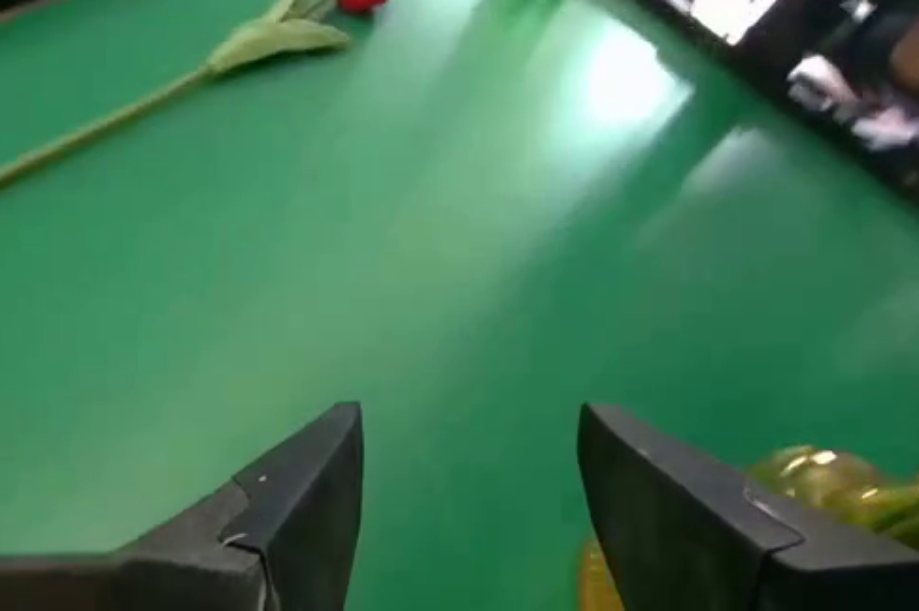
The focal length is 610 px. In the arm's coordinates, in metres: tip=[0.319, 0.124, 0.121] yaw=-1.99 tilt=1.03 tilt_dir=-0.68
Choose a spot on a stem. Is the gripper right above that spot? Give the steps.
Stem: at (4, 176)
Where the gripper would land: (301, 582)
Error right in the picture: about -0.132 m
Error up in the picture: about 0.129 m
Picture right, in the arm's axes = (cos(yaw), sin(yaw)) = (cos(-1.99), sin(-1.99)) = (-0.407, -0.913)
Picture up, in the arm's axes = (-sin(yaw), cos(yaw)) = (0.913, -0.407)
Move = error right * picture right + error up * picture up = -0.132 * (-0.407, -0.913) + 0.129 * (0.913, -0.407) = (0.172, 0.068) m
Target = tip + move = (0.319, 0.124) + (0.172, 0.068) = (0.491, 0.192) m
Length of the move = sqrt(0.172^2 + 0.068^2) = 0.185 m
Lined up (within 0.02 m)? 0.185 >= 0.02, so no
